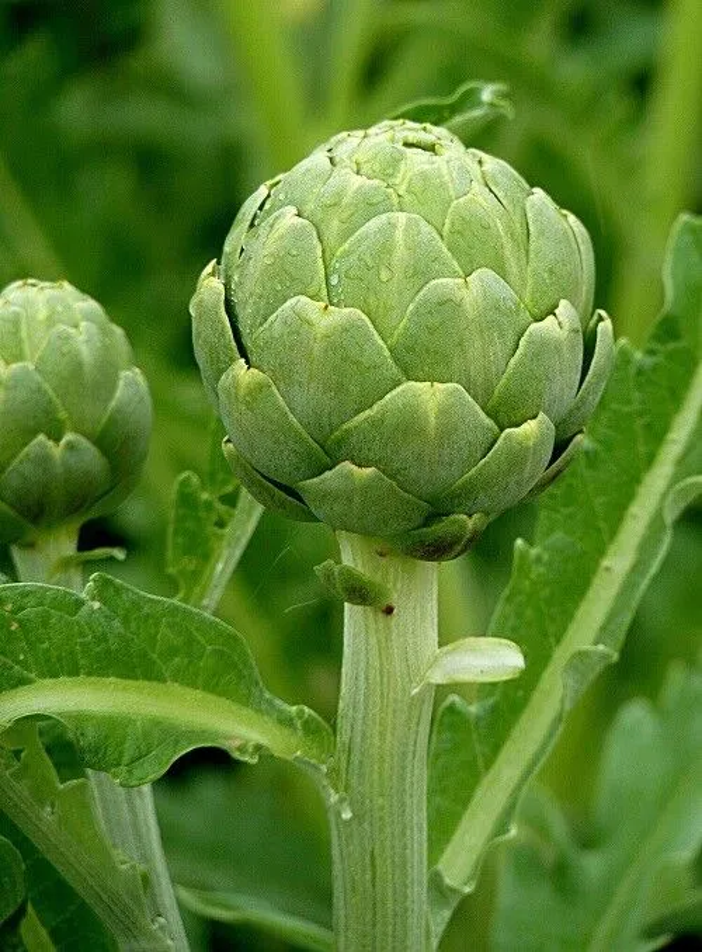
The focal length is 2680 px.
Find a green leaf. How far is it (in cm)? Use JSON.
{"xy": [208, 528], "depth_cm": 70.9}
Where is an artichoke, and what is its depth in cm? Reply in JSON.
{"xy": [402, 334], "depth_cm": 60.0}
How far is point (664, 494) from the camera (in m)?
0.752
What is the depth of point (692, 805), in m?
0.882
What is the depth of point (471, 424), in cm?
60.7
